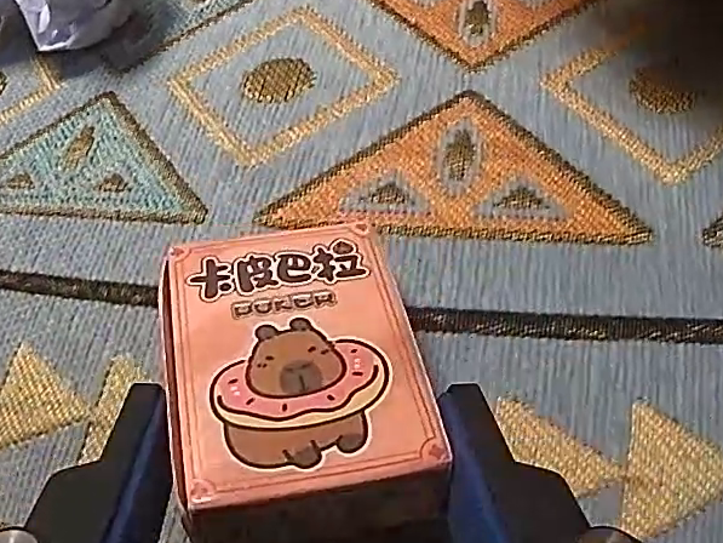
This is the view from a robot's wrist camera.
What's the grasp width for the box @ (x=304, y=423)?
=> Something like 0.040 meters.
